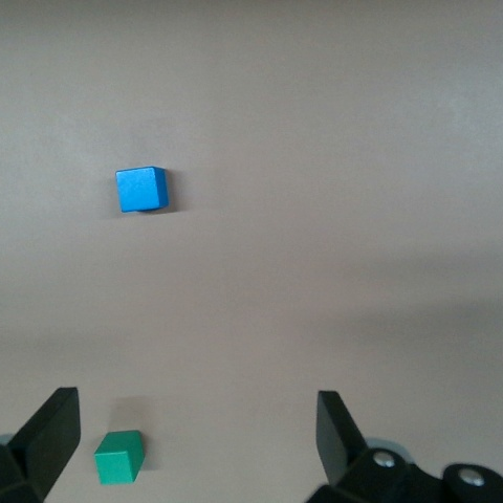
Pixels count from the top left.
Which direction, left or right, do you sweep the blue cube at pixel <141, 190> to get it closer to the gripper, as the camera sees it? right
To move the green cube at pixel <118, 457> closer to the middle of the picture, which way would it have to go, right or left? right
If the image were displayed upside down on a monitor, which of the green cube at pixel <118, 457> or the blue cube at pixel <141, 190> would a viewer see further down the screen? the blue cube
